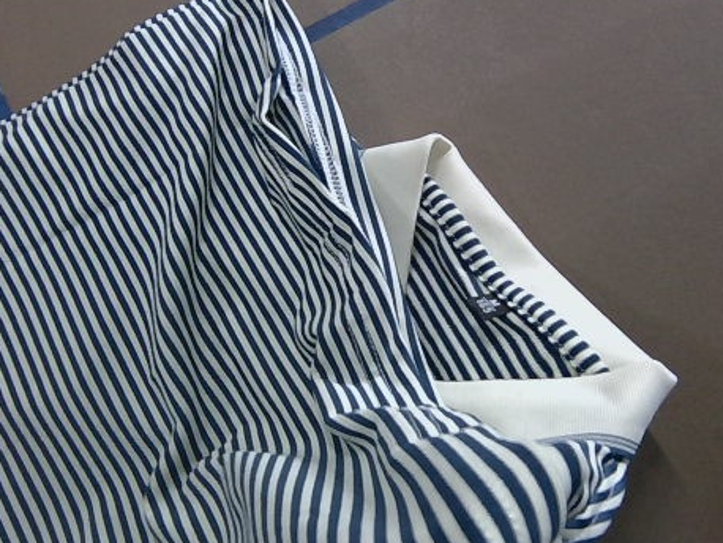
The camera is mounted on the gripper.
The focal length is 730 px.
depth to pixel [161, 250]	35.0 cm
est. distance pixel [79, 209] to pixel [179, 79]	8.0 cm
farther one between pixel [569, 504] and pixel [389, 131]	pixel [389, 131]
pixel [35, 280] depth estimate	35.9 cm
depth reading for pixel [179, 79]	36.5 cm
depth of pixel [434, 338]	31.9 cm
